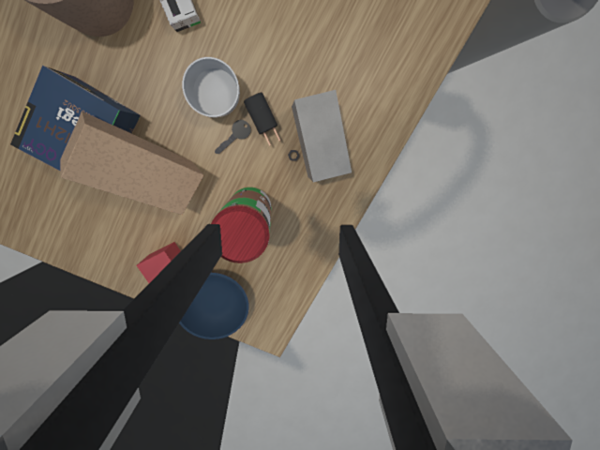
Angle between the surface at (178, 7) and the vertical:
90°
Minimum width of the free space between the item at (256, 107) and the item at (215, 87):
6 mm
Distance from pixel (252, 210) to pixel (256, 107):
141 mm
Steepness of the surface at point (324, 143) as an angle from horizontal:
0°
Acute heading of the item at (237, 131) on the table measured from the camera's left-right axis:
49°
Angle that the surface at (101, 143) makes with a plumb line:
56°
